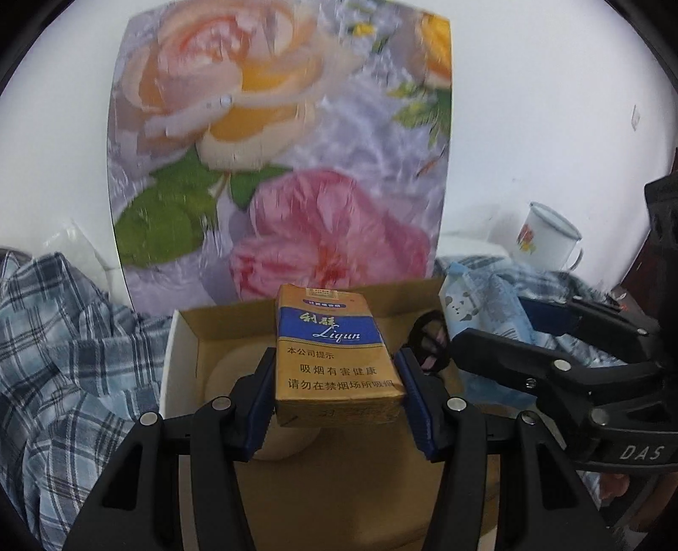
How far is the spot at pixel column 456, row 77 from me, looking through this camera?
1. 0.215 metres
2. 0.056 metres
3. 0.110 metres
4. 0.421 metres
1
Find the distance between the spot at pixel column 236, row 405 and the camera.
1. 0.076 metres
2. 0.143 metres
1
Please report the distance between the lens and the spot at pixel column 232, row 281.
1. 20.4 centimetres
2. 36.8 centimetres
1
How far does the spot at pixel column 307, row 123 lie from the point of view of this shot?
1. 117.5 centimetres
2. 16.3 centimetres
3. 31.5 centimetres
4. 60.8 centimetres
2
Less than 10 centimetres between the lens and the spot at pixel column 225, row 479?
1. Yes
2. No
1
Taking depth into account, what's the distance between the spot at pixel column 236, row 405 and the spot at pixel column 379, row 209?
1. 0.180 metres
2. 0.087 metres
1
